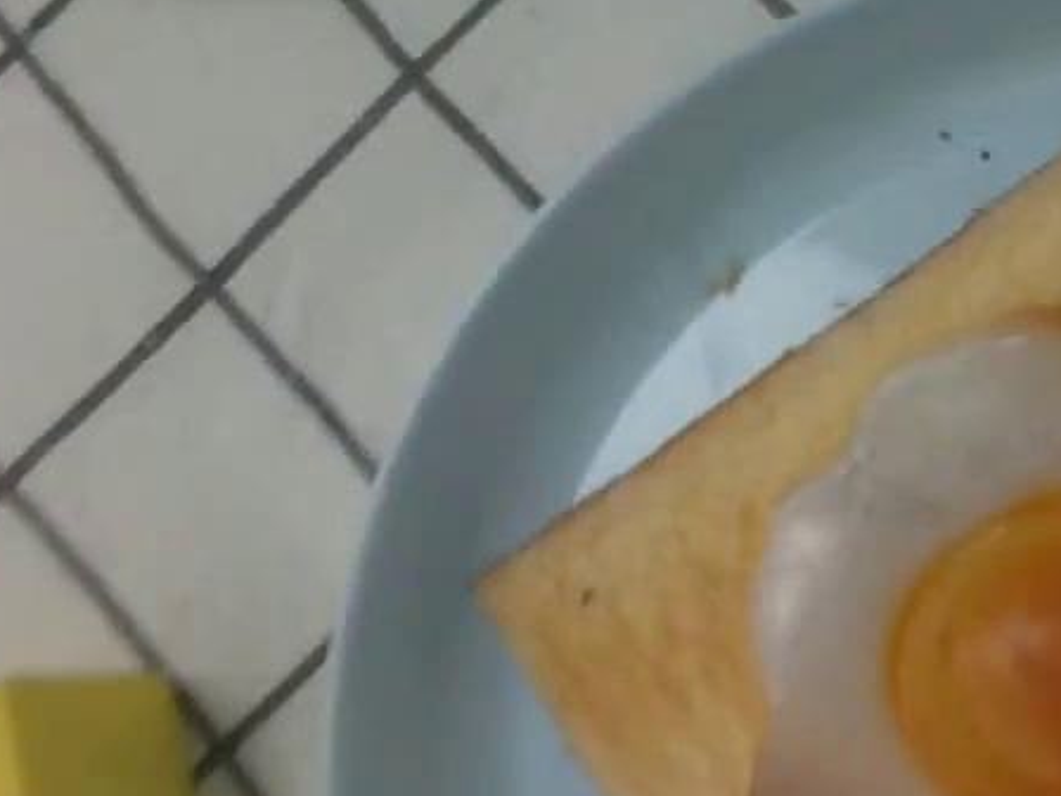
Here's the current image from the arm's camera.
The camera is 24.8 centimetres above the table.
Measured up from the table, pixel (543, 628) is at 1.6 centimetres.
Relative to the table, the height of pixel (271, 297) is 0.0 centimetres.
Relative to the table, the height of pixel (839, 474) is 1.9 centimetres.
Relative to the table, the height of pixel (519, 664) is 1.6 centimetres.
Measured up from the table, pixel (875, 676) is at 1.9 centimetres.
